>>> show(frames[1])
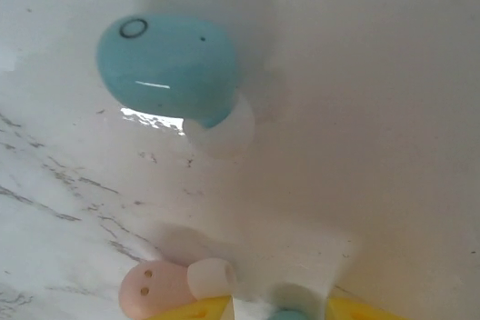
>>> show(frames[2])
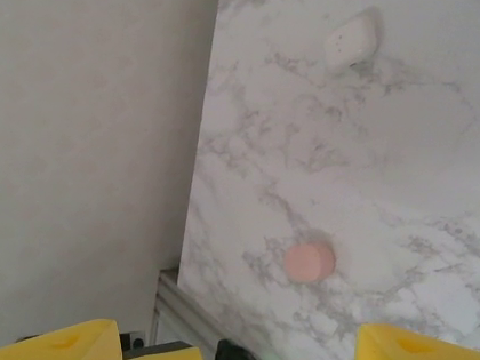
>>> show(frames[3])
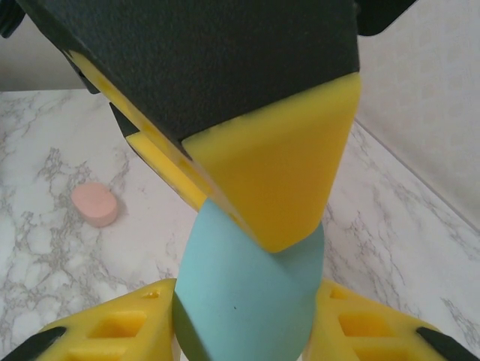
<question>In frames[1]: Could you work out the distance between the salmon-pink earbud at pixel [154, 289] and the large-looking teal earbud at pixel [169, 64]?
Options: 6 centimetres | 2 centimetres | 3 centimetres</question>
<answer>6 centimetres</answer>
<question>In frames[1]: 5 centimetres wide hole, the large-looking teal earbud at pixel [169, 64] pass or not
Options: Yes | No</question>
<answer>Yes</answer>
